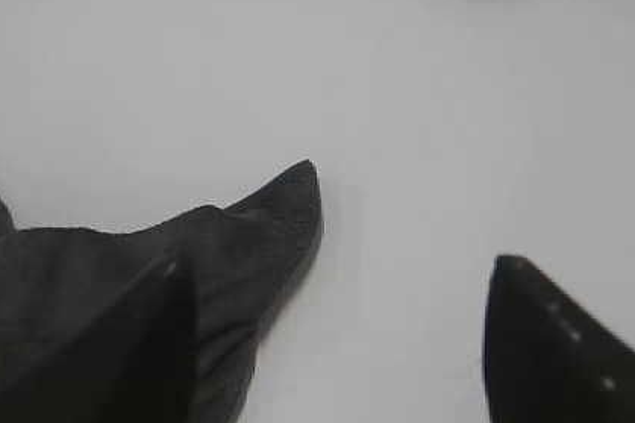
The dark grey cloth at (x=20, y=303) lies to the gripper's left.
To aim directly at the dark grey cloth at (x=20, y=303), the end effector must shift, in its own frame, down.
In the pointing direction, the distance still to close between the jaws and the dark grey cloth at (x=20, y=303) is 6 in.
